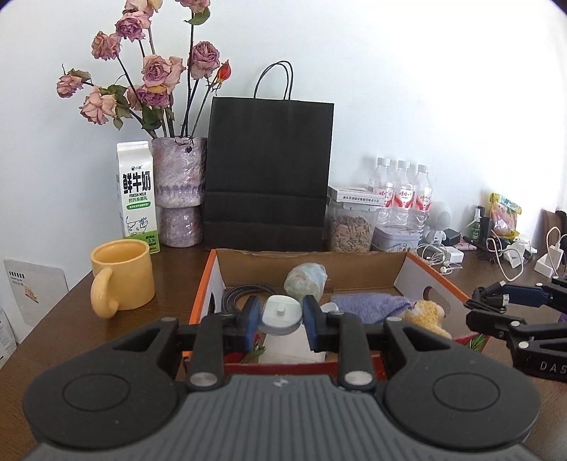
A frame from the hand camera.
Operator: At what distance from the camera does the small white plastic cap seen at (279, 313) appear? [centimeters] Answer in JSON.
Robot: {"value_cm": 13.2}
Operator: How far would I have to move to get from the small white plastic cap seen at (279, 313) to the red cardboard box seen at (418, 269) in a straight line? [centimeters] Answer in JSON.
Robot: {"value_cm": 33.5}
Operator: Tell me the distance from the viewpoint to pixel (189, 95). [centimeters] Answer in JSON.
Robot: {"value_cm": 42.1}
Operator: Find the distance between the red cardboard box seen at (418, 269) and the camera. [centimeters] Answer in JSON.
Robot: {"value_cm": 38.3}
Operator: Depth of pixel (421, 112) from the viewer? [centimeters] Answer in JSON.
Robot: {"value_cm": 59.4}
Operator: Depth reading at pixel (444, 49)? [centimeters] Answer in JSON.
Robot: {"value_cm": 52.6}
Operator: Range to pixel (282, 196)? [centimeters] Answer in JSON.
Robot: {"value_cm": 53.3}
